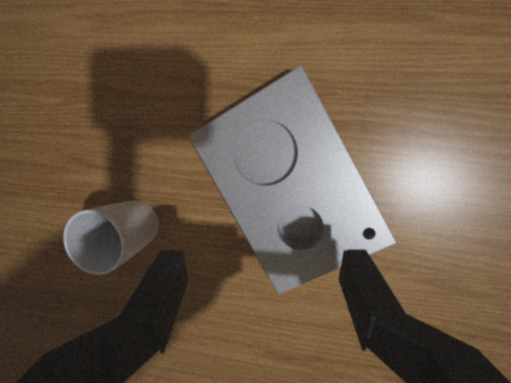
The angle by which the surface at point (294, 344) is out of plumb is 90°.
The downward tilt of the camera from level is 75°.
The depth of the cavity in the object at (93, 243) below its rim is 3 centimeters.
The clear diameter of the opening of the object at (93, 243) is 3 centimeters.
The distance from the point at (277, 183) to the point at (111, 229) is 11 centimeters.
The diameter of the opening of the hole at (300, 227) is 2 centimeters.
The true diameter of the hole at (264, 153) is 3 centimeters.
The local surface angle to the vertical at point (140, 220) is 4°.
